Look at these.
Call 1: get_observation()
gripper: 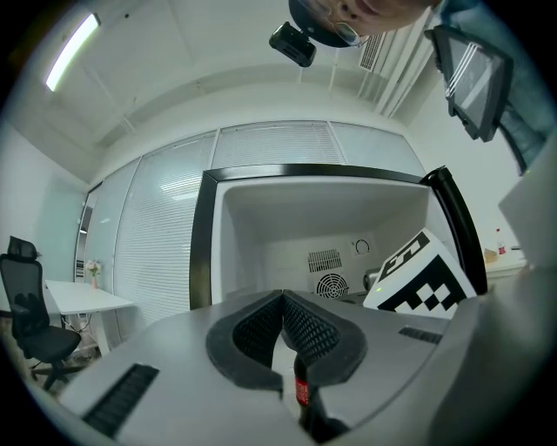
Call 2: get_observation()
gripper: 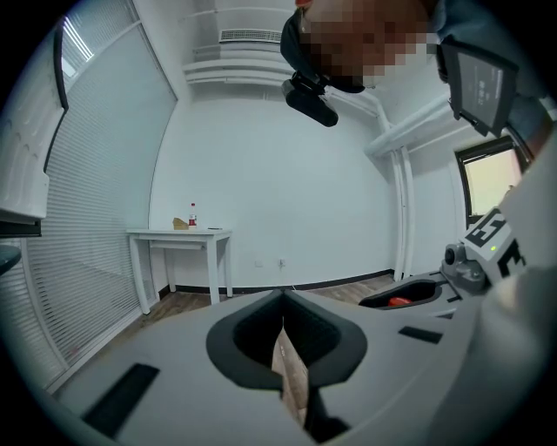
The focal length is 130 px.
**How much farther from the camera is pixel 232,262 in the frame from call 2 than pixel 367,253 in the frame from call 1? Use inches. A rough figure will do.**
41 inches

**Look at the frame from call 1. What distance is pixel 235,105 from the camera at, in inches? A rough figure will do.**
roughly 48 inches

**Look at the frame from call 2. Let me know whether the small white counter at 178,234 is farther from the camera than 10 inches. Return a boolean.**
true

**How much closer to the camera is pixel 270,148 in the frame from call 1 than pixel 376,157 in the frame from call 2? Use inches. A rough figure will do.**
30 inches

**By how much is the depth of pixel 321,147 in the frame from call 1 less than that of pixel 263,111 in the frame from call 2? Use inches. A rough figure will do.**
17 inches

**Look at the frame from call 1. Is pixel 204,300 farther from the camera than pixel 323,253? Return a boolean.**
false

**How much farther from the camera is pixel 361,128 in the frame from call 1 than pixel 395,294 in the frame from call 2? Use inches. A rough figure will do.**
39 inches

